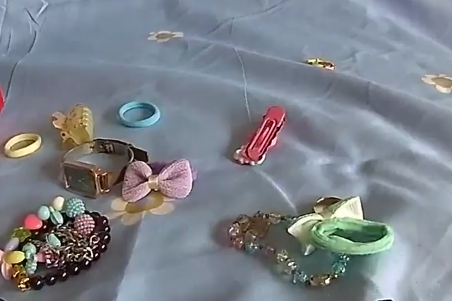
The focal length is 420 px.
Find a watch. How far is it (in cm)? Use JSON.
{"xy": [84, 179], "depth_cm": 30.8}
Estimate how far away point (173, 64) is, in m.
0.53
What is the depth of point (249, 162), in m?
0.33
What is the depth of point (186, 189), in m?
0.30
